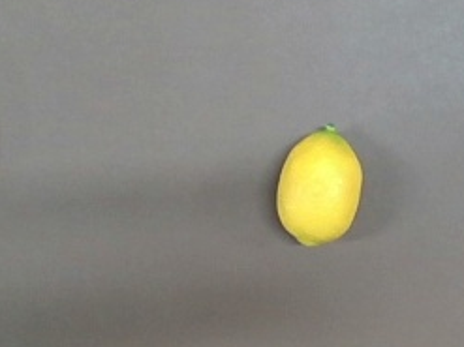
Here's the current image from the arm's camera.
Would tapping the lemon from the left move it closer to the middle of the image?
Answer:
No.
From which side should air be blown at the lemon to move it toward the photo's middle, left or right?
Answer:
Right.
